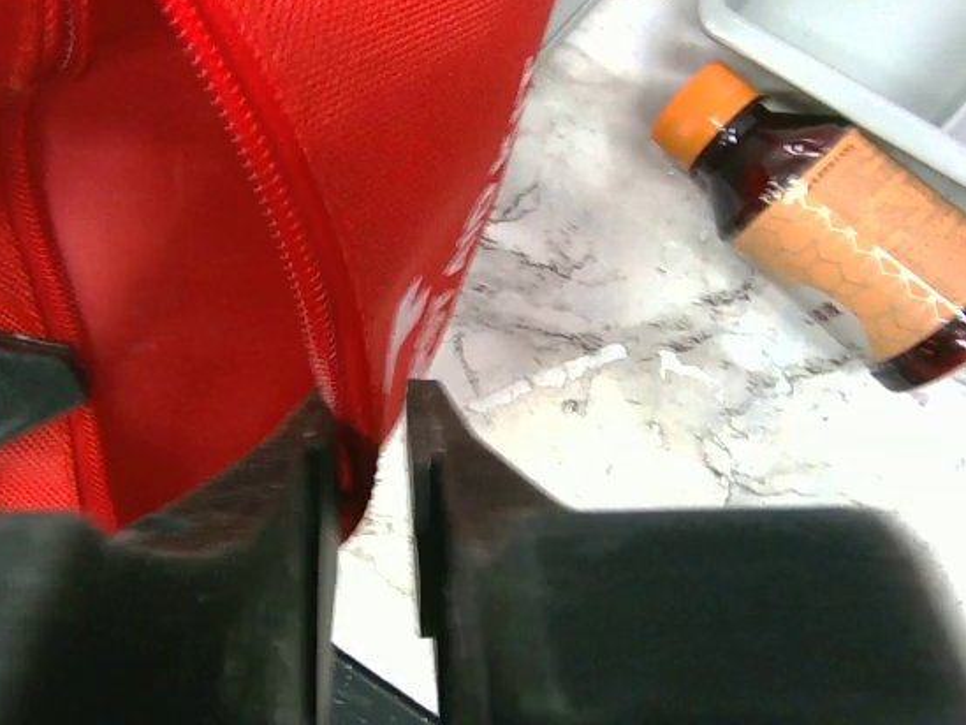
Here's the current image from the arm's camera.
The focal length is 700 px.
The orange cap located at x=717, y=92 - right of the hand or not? Yes
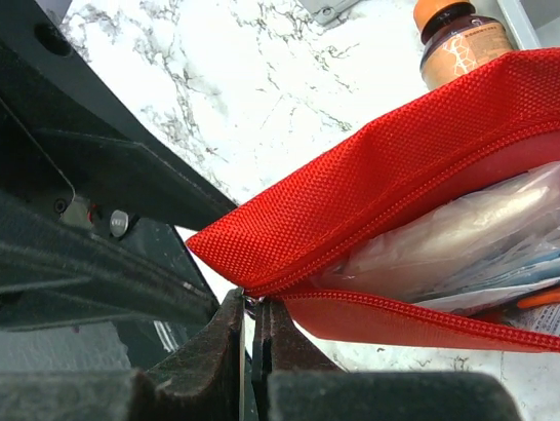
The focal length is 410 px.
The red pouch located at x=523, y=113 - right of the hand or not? Yes
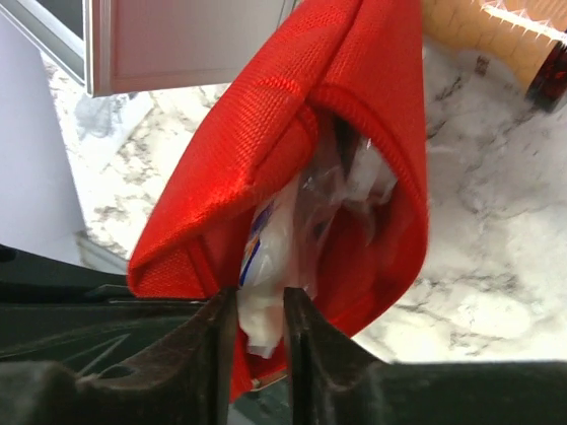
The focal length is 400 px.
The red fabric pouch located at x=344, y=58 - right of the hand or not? Yes
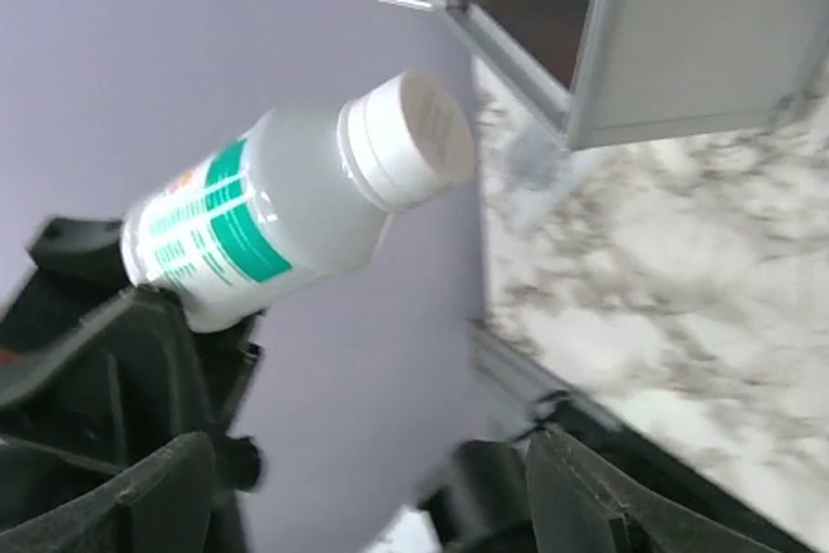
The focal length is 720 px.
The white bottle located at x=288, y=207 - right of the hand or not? No
